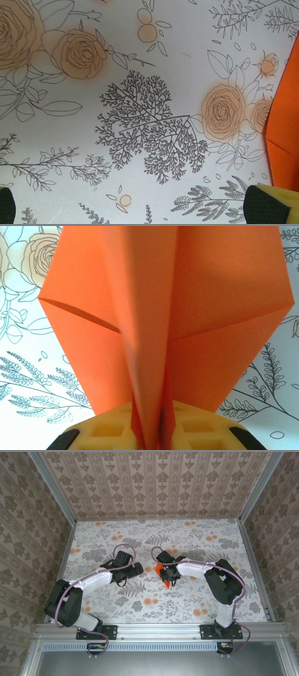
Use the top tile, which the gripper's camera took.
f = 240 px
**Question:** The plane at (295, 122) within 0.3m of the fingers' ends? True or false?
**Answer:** True

